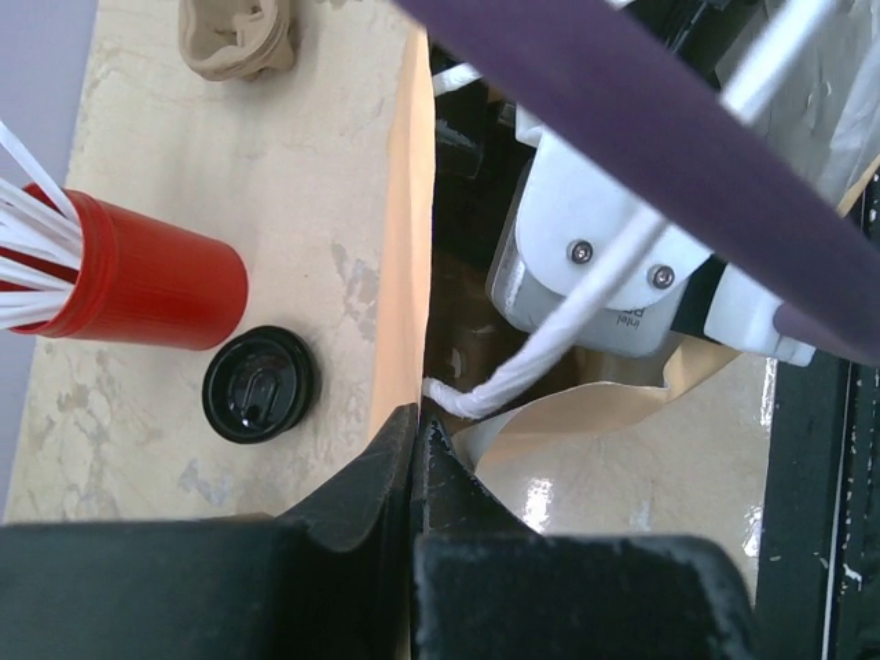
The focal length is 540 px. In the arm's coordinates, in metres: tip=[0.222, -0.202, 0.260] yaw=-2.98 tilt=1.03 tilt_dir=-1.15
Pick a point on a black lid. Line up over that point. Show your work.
Black lid: at (261, 378)
Spot straight below the gripper: (574, 413)
Gap right in the image ≈ -0.244 m
Gap up in the image ≈ 0.028 m
Image right, in the arm's axes = (cos(yaw), sin(yaw)) = (cos(-2.98), sin(-2.98)) = (-0.987, -0.161)
Image up, in the arm's axes = (-sin(yaw), cos(yaw)) = (0.161, -0.987)
Move = gap right × image right + gap up × image up = -0.244 × (-0.987, -0.161) + 0.028 × (0.161, -0.987) = (0.245, 0.012) m
New position = tip + move = (0.222, -0.202) + (0.245, 0.012) = (0.467, -0.190) m
Length of the move = √(0.245² + 0.012²) = 0.245 m
Lined up already (within 0.02 m)? 0.245 ≥ 0.02, so no
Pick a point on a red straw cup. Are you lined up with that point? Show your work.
Red straw cup: at (157, 282)
Spot straight below the gripper: (574, 413)
Gap right in the image ≈ -0.283 m
Gap up in the image ≈ 0.096 m
Image right, in the arm's axes = (cos(yaw), sin(yaw)) = (cos(-2.98), sin(-2.98)) = (-0.987, -0.161)
Image up, in the arm's axes = (-sin(yaw), cos(yaw)) = (0.161, -0.987)
Move = gap right × image right + gap up × image up = -0.283 × (-0.987, -0.161) + 0.096 × (0.161, -0.987) = (0.295, -0.049) m
New position = tip + move = (0.222, -0.202) + (0.295, -0.049) = (0.517, -0.251) m
Length of the move = √(0.295² + (-0.049)²) = 0.299 m
Lined up (within 0.02 m)? 0.299 ≥ 0.02, so no
